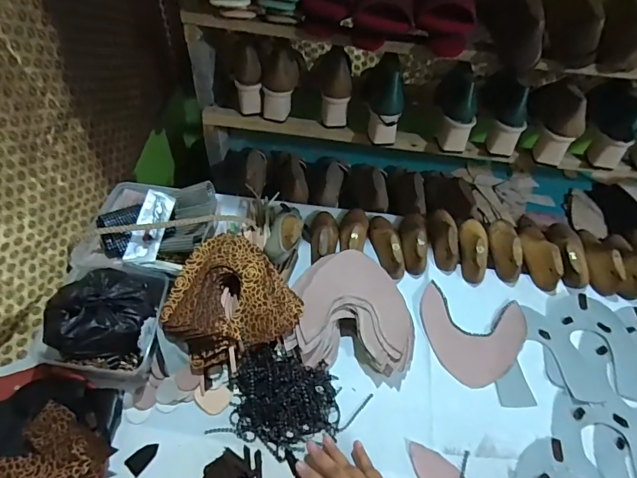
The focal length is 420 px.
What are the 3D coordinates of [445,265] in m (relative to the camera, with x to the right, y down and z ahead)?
(0.222, 0.047, 0.759)

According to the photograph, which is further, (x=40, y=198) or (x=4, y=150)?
(x=40, y=198)

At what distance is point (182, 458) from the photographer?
55.1cm

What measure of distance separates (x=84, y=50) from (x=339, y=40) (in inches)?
17.27

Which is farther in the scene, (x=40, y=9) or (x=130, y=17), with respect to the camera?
(x=130, y=17)

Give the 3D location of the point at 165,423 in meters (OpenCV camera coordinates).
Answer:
(-0.214, 0.258, 0.577)

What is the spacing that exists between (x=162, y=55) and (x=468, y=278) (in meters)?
0.879

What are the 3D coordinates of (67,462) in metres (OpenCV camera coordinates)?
(-0.314, 0.279, 0.507)

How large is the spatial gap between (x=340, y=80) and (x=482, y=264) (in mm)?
417

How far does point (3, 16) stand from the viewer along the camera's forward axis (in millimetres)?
537

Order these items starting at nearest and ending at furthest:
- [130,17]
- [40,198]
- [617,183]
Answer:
1. [40,198]
2. [130,17]
3. [617,183]

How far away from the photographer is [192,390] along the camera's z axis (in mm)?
602

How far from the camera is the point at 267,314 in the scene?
2.033ft

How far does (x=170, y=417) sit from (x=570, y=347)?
2.048ft

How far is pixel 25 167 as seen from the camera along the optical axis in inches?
24.24

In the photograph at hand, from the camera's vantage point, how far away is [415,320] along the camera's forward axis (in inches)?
27.87

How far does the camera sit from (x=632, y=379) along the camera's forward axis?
66.8 cm

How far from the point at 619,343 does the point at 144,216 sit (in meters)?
0.814

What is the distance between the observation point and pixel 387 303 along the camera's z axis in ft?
2.193

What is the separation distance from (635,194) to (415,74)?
25.20 inches

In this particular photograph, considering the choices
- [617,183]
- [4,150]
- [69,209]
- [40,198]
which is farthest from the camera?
[617,183]

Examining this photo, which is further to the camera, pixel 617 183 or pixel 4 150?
pixel 617 183

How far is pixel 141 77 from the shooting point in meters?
0.910
